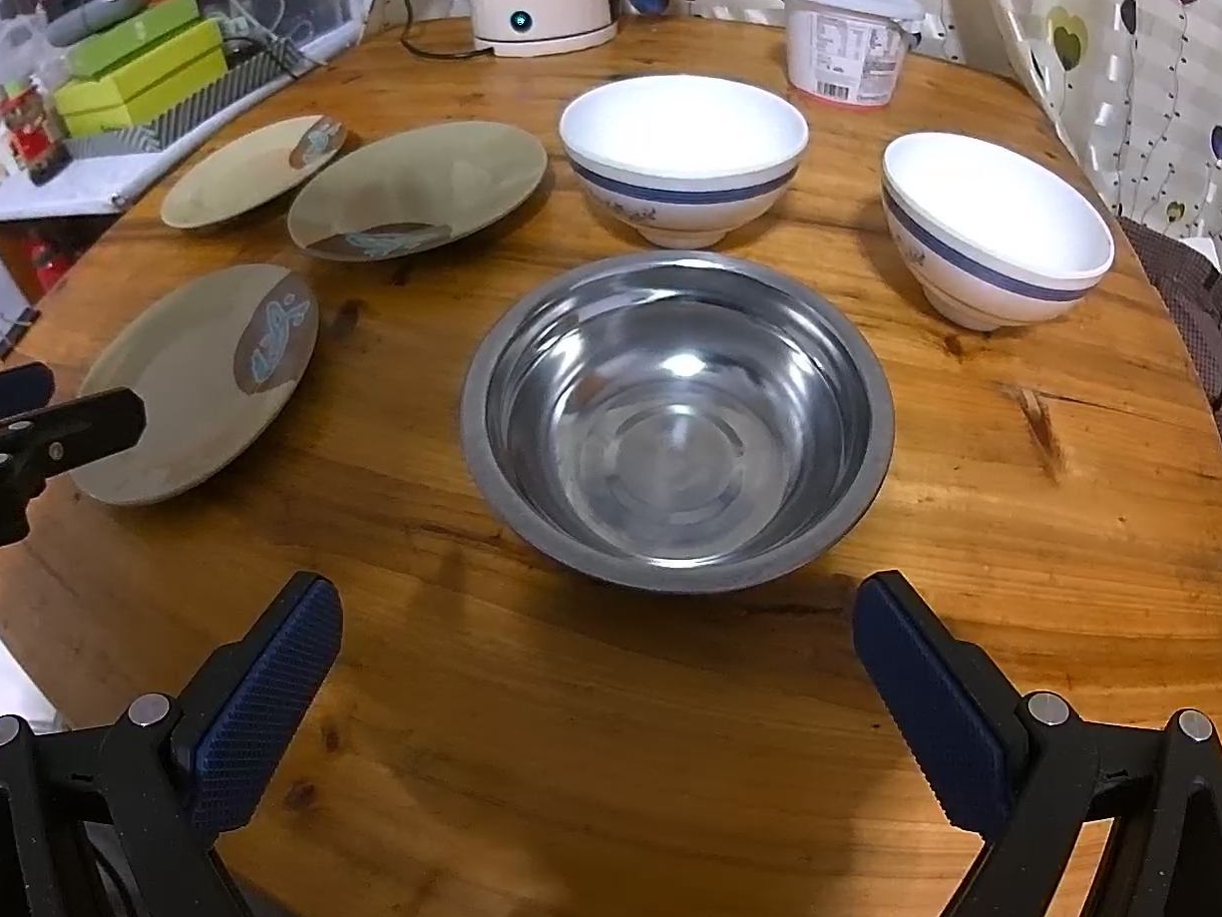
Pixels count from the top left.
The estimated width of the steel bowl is 5.0 in.
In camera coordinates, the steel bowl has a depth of 8.4 in.
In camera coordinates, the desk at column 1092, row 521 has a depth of 6.8 in.
